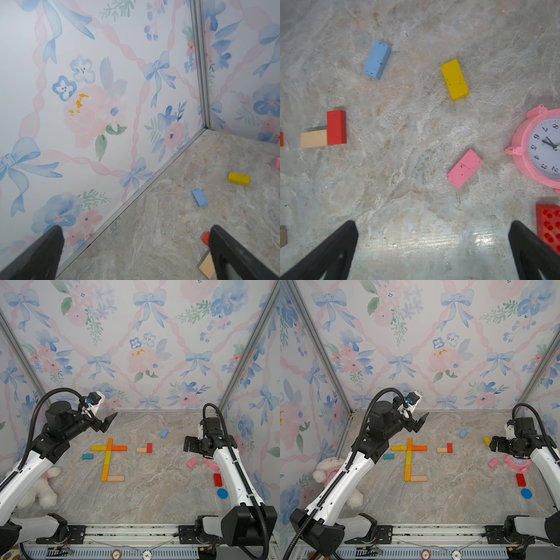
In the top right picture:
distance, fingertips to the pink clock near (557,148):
0.223 m.
